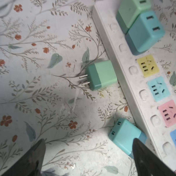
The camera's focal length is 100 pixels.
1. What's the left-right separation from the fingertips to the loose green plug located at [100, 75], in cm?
right: 2.1cm
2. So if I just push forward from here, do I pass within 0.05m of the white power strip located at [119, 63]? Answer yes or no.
no
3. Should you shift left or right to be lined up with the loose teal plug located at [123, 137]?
right
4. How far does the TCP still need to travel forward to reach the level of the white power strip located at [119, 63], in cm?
11.0cm
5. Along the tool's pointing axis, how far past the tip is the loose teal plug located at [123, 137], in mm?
42mm
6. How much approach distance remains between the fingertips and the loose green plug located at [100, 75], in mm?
95mm
